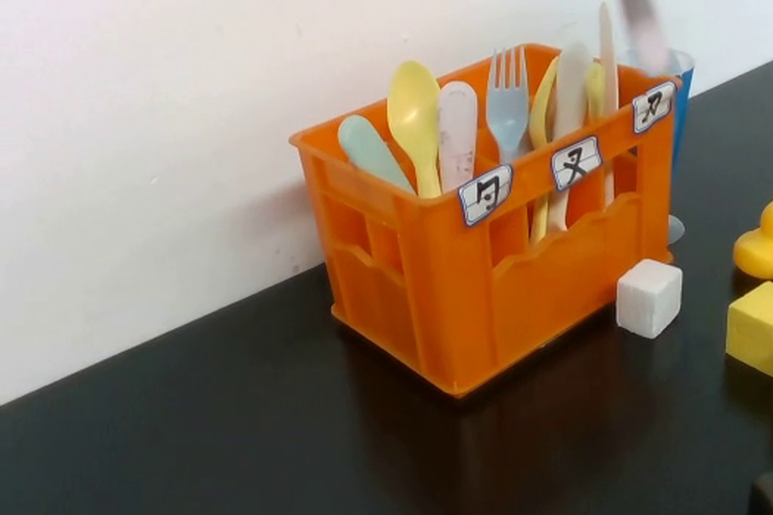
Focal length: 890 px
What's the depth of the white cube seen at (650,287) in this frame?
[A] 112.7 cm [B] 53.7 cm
[B]
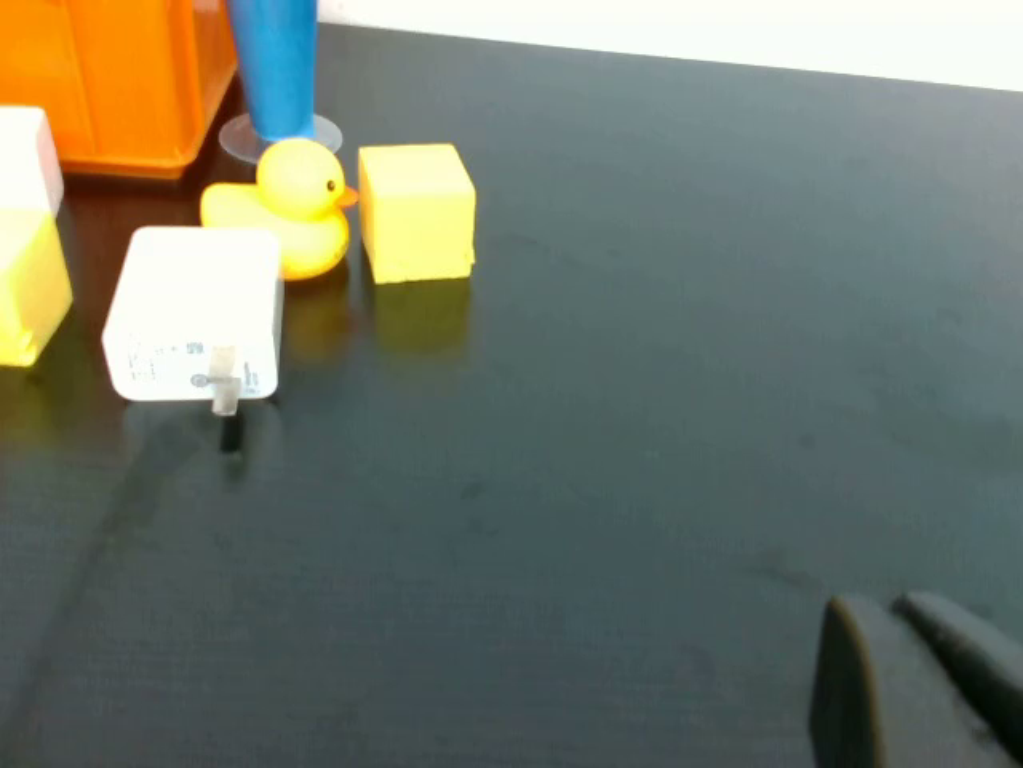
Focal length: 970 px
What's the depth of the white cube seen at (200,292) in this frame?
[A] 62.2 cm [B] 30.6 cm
[B]
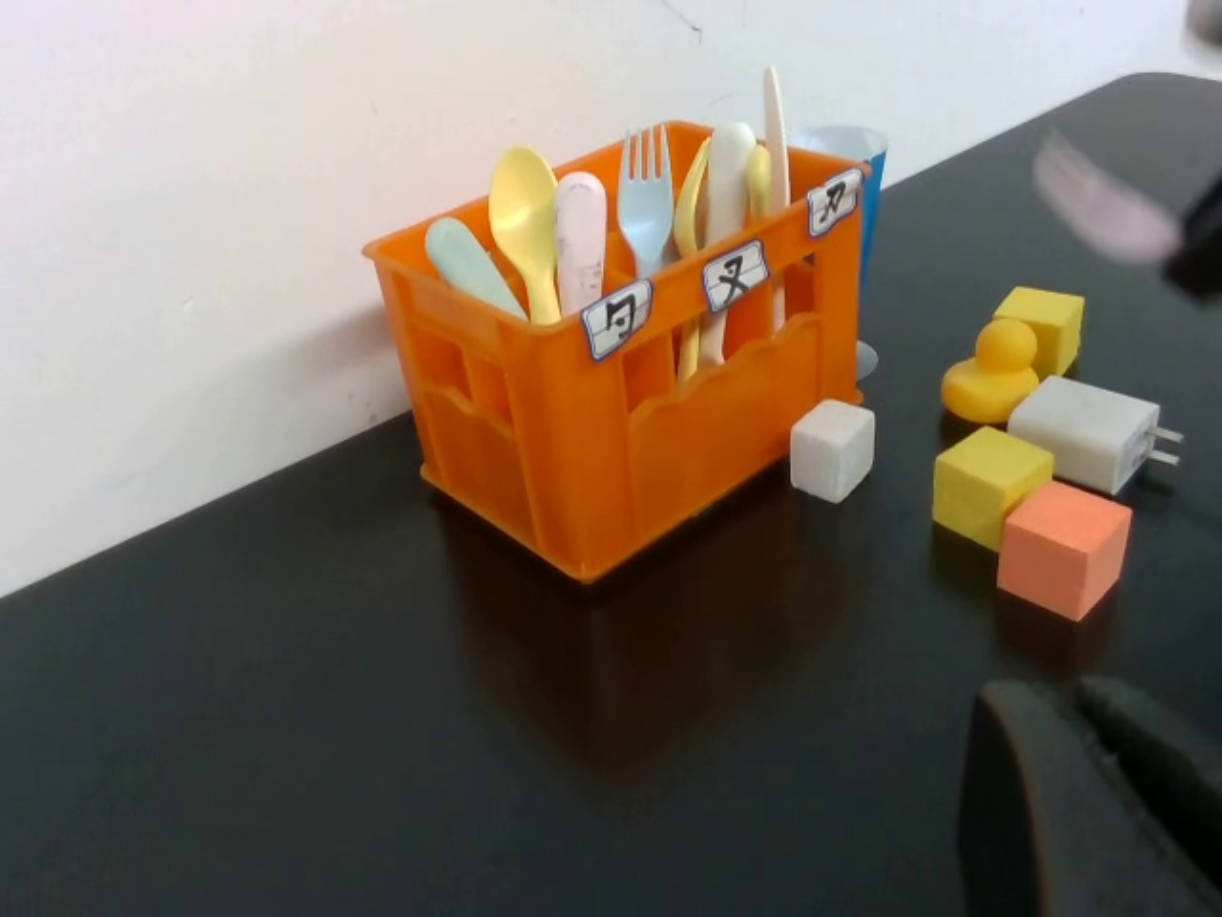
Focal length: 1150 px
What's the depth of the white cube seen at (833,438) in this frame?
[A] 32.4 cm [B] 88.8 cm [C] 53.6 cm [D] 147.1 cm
[C]
